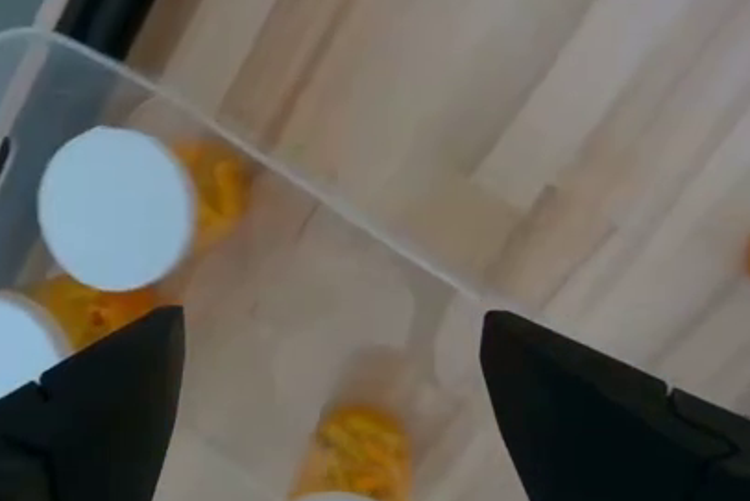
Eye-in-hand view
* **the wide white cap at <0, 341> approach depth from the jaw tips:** 5 cm.
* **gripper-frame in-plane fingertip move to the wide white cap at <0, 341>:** Left by 9 cm, down by 3 cm.
